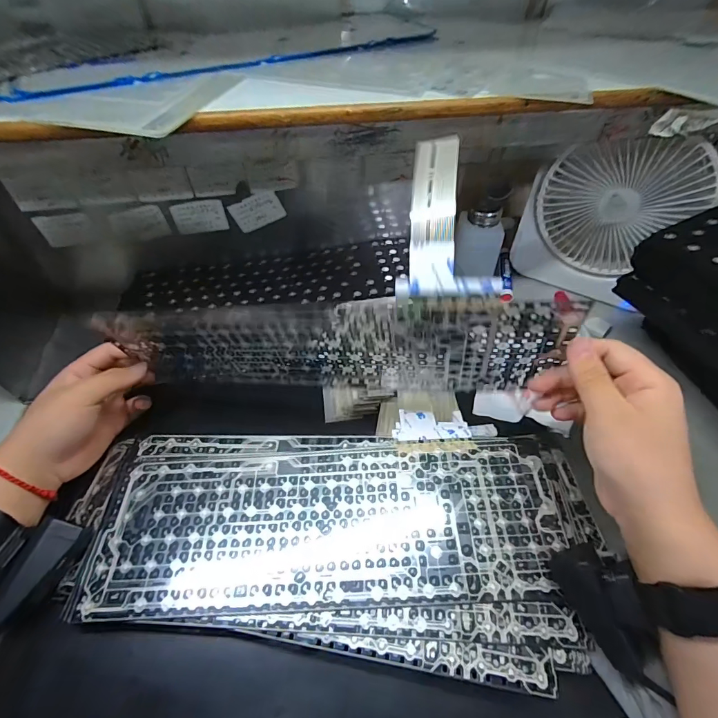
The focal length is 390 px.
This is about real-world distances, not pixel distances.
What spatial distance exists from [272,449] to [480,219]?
0.36 metres

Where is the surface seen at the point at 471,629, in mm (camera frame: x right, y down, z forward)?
(78, 187, 271)

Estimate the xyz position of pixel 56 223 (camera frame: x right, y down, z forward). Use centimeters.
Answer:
(-36.6, -16.4, 47.3)

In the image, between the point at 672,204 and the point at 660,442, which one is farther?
the point at 672,204

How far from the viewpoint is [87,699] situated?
0.869 feet

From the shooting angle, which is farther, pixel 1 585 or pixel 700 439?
pixel 700 439

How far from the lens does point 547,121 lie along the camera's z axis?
0.30m

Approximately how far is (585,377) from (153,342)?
1.111ft

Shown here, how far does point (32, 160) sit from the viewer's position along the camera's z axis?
331mm

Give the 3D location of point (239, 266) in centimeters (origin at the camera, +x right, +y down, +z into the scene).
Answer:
(-16.2, -12.5, 52.9)

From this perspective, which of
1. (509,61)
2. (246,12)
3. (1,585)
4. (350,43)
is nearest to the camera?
(1,585)

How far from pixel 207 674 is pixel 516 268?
54.5 centimetres

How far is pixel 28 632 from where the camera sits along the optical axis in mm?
277

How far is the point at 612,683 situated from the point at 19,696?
39.3 centimetres

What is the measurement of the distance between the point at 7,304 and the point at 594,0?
0.77 meters

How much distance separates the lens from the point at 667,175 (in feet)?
1.28

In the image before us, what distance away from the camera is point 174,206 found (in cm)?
46.5

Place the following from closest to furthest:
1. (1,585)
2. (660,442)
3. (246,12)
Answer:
(660,442) → (1,585) → (246,12)

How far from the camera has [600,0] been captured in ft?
1.56

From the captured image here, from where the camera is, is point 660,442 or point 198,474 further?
point 198,474

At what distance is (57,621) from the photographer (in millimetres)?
283

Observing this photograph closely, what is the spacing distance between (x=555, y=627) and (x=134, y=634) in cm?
30.1

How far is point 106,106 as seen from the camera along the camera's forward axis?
0.919ft
